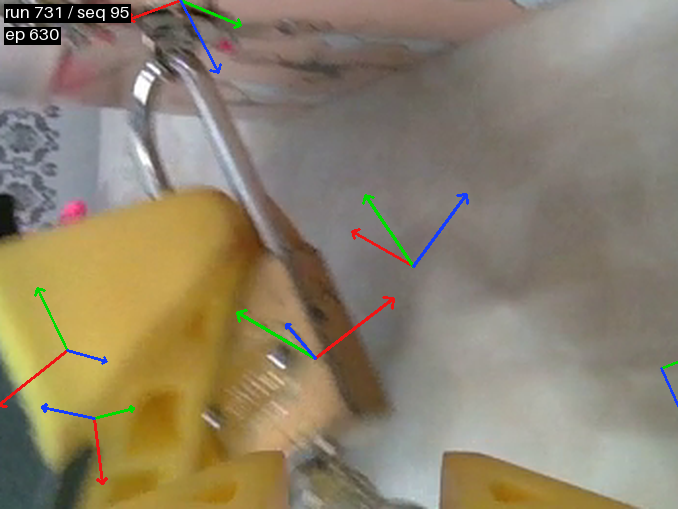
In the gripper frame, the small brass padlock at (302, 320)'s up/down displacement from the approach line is 0.4 inches up.
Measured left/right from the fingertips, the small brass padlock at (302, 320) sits 0.3 inches to the left.
